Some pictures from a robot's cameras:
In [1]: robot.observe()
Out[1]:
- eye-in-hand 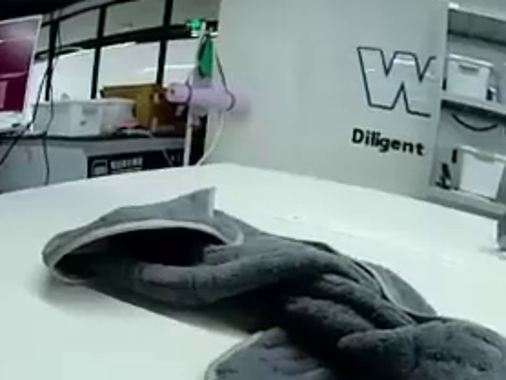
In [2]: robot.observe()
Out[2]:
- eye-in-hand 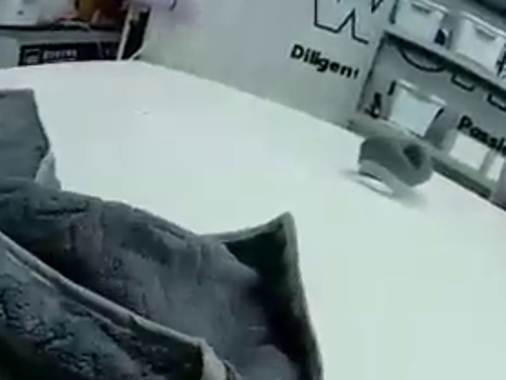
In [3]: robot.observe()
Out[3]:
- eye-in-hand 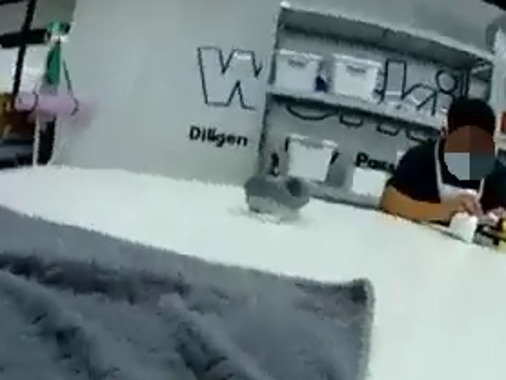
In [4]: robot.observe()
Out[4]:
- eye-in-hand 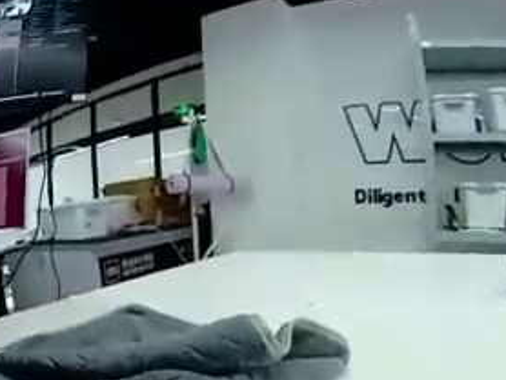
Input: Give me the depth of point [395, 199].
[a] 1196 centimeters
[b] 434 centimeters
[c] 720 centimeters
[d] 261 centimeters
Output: [d]
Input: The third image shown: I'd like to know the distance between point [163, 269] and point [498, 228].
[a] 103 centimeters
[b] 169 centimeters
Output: [a]
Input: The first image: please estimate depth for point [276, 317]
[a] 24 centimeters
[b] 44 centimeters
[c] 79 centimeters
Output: [a]
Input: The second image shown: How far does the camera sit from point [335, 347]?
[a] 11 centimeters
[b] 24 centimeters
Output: [b]
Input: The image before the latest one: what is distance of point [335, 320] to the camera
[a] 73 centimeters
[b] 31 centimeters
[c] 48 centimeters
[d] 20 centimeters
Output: [b]
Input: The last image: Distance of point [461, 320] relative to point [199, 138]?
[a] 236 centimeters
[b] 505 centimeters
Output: [a]
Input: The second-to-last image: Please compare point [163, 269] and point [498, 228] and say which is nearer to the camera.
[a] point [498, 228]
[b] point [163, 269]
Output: [b]
